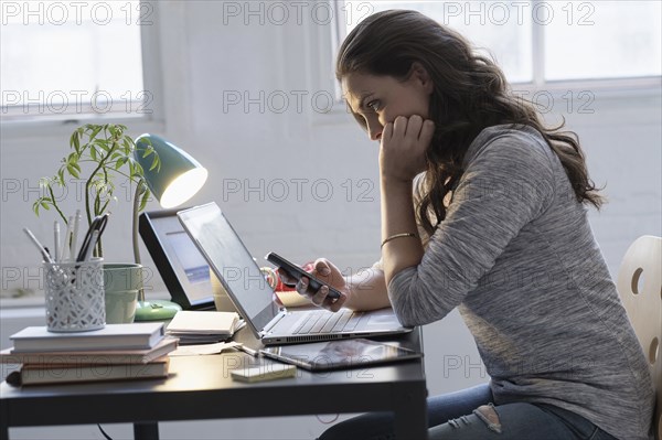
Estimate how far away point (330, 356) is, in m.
2.29
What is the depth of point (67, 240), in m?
2.38
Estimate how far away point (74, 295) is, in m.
2.28
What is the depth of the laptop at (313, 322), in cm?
264.0
